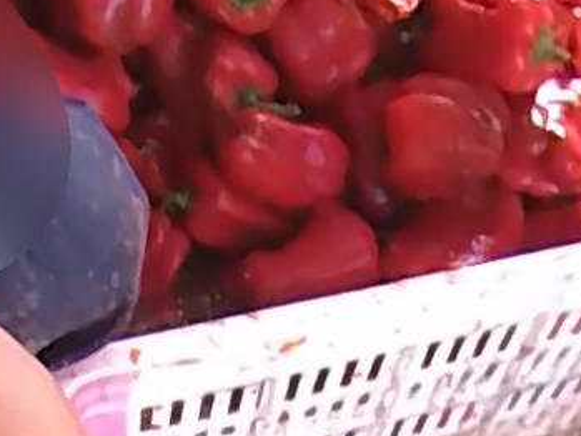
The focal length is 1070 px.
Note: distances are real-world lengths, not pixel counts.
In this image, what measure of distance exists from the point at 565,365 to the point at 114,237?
319 mm

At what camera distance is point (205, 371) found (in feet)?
1.702

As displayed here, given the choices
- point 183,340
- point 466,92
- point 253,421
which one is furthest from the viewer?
point 466,92

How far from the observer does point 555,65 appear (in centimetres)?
92.9

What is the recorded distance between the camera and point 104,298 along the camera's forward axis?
464mm

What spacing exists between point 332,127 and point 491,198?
15.4cm

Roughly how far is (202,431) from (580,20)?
1.999 feet

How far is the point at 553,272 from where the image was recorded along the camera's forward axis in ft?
1.872

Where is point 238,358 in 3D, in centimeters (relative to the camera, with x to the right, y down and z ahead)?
(-2.5, 6.9, 52.2)

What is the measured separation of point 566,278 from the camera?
1.895 feet

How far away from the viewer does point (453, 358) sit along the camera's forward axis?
59.9 centimetres

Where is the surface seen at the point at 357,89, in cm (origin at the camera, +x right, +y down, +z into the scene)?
(5.8, -11.4, 97.9)

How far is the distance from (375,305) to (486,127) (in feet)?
1.290

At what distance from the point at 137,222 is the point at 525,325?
238 mm

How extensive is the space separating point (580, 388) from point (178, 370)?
0.297 meters

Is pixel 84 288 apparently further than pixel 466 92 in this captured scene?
No

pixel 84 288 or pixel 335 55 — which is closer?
pixel 84 288

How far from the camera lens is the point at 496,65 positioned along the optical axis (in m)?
0.916

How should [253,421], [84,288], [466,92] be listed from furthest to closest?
[466,92] → [253,421] → [84,288]

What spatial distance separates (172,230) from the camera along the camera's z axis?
903mm

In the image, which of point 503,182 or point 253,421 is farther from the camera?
point 503,182

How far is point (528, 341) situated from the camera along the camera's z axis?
61.6 cm

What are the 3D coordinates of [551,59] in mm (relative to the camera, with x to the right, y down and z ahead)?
(214, -130, 925)
